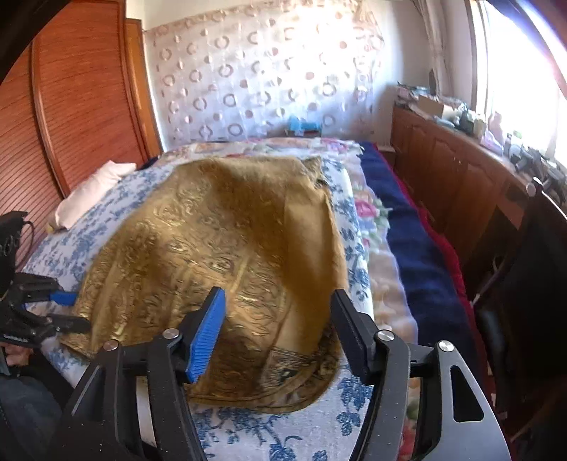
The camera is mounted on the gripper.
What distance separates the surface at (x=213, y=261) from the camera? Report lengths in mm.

185 mm

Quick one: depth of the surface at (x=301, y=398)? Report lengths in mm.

102 mm

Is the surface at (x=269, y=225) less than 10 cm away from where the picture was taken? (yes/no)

No

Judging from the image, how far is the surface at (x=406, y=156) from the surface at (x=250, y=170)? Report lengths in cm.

181.5 cm

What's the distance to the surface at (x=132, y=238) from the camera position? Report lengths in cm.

20.1 cm

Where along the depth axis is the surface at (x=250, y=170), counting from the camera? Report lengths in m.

0.288 m

